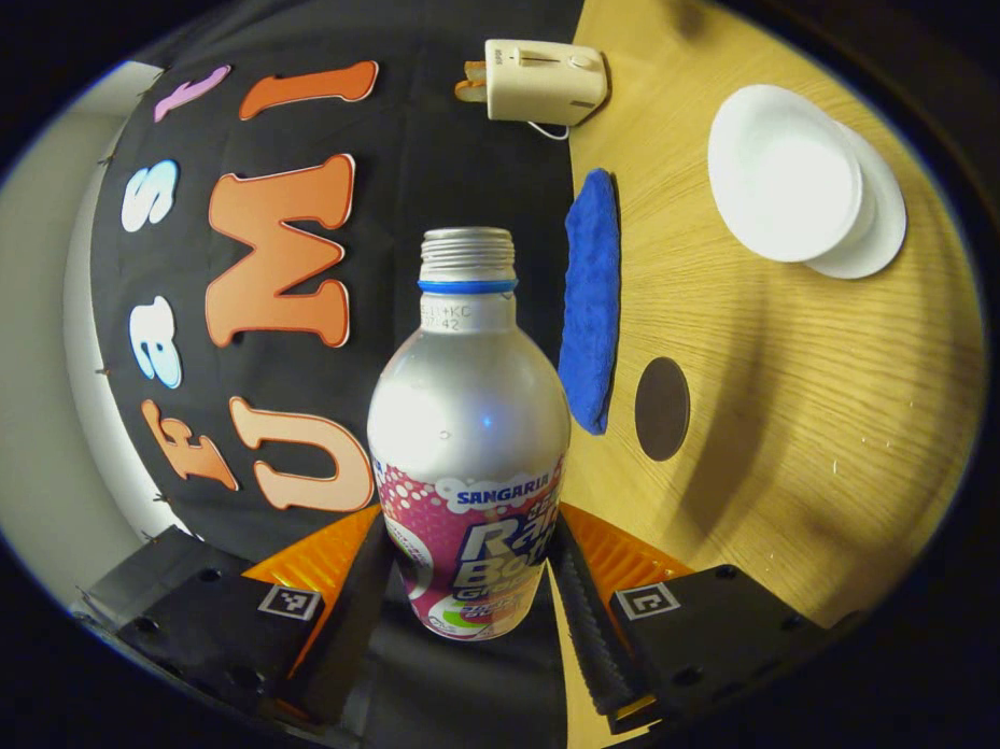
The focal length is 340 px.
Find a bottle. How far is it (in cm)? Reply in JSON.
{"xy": [469, 403], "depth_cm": 8.1}
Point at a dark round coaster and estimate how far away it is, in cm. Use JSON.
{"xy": [661, 395], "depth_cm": 24.7}
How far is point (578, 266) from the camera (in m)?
0.419
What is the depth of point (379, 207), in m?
0.485
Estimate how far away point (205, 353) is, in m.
0.588
